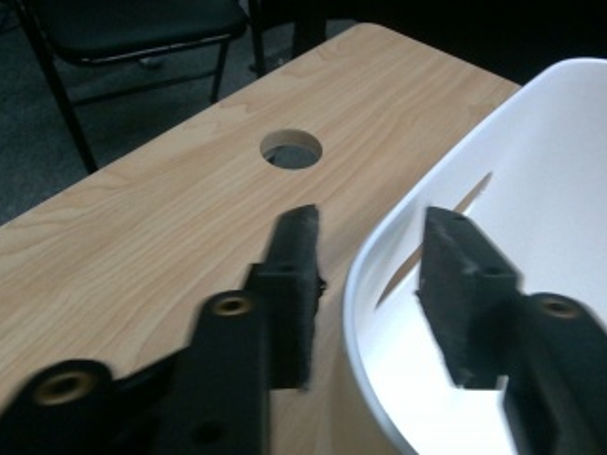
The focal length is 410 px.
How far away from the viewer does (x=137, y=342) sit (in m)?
0.225

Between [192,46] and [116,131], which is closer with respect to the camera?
[192,46]

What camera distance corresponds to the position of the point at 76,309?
23.6cm

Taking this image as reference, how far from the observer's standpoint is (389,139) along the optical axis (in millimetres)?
350

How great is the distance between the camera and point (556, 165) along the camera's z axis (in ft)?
0.658

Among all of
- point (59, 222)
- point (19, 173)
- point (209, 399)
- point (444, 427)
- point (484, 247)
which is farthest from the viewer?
point (19, 173)

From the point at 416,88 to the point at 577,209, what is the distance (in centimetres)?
24.0

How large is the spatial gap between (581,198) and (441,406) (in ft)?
0.424

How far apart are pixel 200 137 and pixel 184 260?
120 millimetres

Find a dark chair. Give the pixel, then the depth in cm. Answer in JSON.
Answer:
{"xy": [120, 29], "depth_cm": 77.9}

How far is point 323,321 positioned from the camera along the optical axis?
23.8cm

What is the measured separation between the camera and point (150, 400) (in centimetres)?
6.3

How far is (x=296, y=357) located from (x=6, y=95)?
1.579m

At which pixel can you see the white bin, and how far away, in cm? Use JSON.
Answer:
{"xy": [594, 190], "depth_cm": 20.0}

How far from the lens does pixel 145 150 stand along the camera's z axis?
1.051ft

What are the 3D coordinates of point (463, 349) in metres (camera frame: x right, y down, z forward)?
(0.030, 0.023, 0.076)

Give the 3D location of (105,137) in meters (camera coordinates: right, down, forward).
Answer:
(-0.550, -0.252, 1.187)

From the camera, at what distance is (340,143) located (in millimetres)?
342

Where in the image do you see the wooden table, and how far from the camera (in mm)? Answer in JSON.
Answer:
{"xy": [120, 236], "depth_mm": 269}

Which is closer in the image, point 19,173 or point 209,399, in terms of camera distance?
point 209,399
